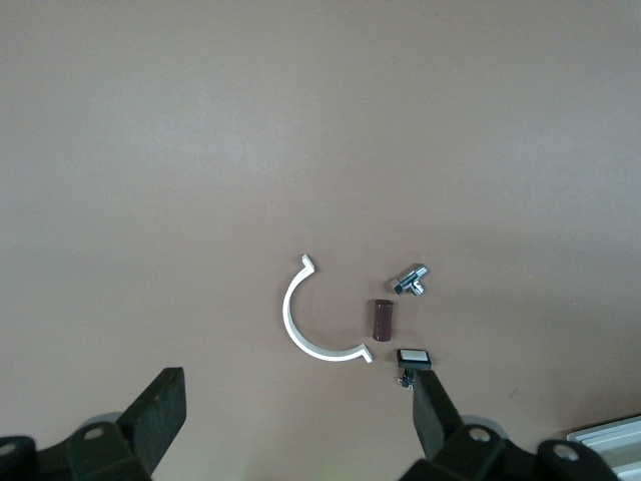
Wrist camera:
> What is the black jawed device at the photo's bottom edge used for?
Gripping and picking up objects
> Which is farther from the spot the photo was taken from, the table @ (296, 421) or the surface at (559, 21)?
the table @ (296, 421)
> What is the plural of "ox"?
Oxen
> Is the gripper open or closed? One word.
Open
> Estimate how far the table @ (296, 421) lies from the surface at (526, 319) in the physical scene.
417 mm
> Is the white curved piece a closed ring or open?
It is open, with a wide gap on its right side.
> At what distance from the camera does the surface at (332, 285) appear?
627 mm
